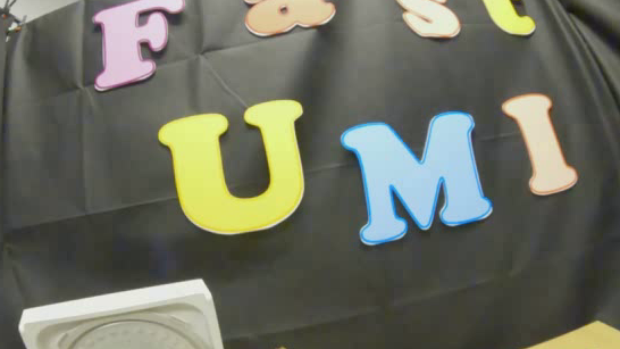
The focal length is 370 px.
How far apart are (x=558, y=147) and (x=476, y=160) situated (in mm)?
305

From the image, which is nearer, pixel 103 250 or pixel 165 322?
pixel 165 322

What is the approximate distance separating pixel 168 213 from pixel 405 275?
23.98 inches

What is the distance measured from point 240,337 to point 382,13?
1087mm

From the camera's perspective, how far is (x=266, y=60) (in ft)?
3.067

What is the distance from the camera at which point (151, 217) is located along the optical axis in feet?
2.687

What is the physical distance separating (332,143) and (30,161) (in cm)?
83.5

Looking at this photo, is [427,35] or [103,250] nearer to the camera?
[103,250]

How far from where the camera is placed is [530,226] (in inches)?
33.92

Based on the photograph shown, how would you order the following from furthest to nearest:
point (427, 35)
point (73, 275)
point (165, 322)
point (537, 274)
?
point (427, 35), point (537, 274), point (73, 275), point (165, 322)

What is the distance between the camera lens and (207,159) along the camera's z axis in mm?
860

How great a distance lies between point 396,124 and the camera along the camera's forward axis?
915 millimetres

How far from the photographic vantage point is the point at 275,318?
0.801 m

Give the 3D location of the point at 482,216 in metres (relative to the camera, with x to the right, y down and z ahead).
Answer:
(0.455, 0.112, 0.872)

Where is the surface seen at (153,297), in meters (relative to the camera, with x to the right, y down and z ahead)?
(-0.185, 0.166, 0.381)

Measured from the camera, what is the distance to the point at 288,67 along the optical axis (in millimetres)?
934

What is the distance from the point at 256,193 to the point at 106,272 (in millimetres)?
447

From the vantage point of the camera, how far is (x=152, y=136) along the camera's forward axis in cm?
86.4

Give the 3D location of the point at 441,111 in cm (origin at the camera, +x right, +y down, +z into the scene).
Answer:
(35.7, -19.5, 92.6)

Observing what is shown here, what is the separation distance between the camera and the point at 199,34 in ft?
3.086

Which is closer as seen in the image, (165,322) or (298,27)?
(165,322)

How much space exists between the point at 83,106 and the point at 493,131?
1.140 meters

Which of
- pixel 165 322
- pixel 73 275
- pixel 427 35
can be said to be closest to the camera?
pixel 165 322
